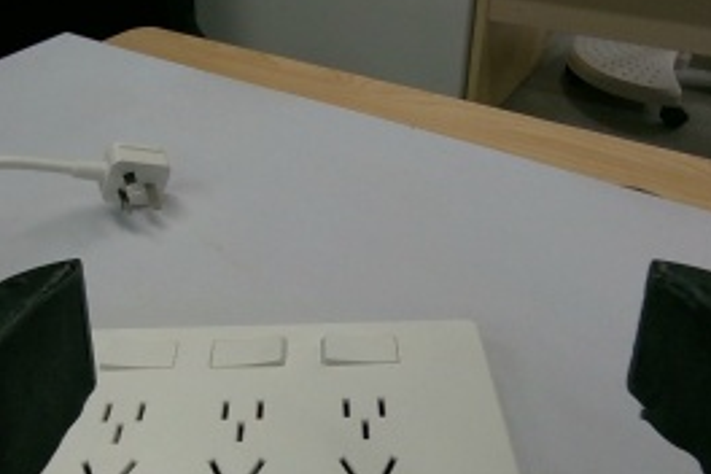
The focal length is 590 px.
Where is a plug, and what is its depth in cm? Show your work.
Location: (133, 181)
Edges: (131, 209), (138, 145)
Size in pixels = sqrt((138 - 131)^2 + (209 - 145)^2) = 64 px
Real size: about 3.8 cm
Distance = focal length * real size / size in pixels = 590 * 3.8 / 64 = 35.0 cm
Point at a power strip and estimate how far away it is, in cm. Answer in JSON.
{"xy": [289, 443], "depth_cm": 20.0}
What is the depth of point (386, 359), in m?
0.225
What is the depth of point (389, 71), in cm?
154.1
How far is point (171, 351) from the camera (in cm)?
23.4
